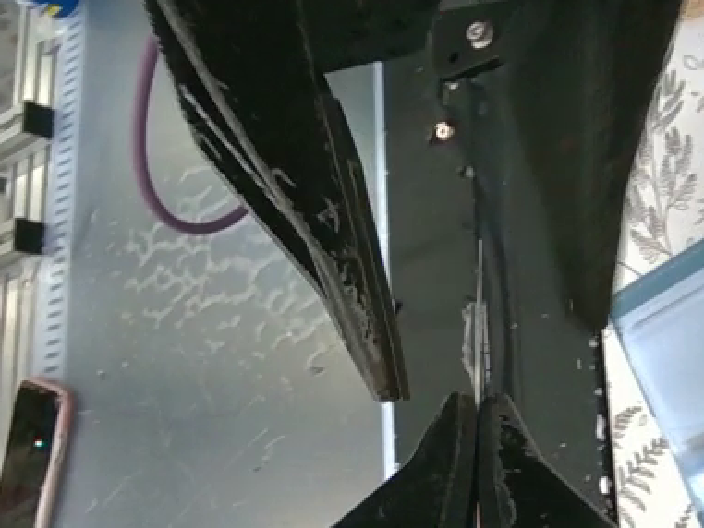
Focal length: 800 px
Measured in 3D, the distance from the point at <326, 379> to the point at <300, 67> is 350 mm.
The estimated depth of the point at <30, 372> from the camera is 707 mm.
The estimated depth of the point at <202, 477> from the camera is 527 mm.
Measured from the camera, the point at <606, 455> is 339 mm away.
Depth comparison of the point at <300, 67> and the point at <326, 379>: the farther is the point at <326, 379>.
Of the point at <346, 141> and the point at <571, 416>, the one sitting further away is the point at <571, 416>.
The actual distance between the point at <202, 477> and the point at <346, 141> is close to 422 mm.
